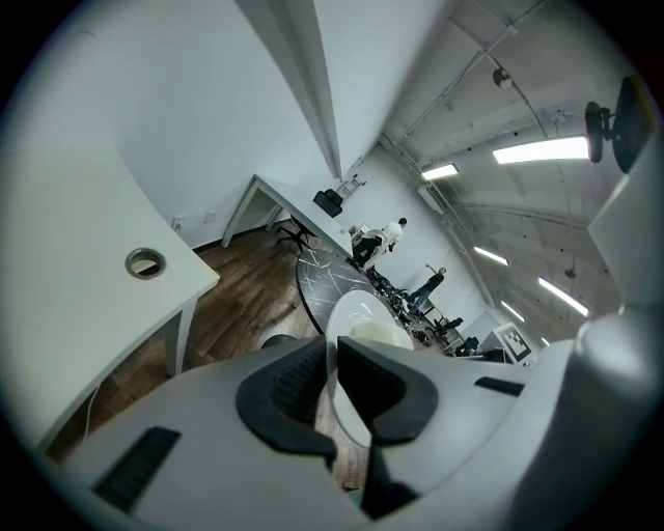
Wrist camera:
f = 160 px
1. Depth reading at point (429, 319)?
5.3 m
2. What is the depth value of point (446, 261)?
4.9 m
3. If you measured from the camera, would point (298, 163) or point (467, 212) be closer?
point (298, 163)
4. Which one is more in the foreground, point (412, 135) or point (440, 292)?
point (412, 135)
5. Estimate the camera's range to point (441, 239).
4.7 m
